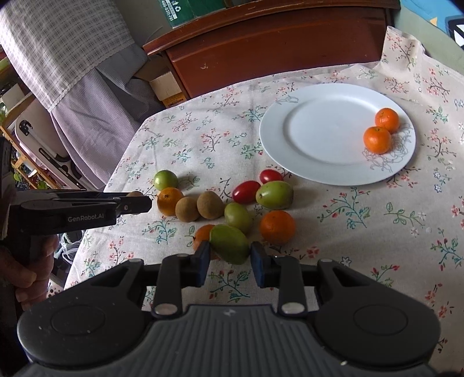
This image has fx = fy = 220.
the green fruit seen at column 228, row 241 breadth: 0.9 in
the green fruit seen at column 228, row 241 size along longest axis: 1.2 in
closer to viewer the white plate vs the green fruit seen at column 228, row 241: the green fruit
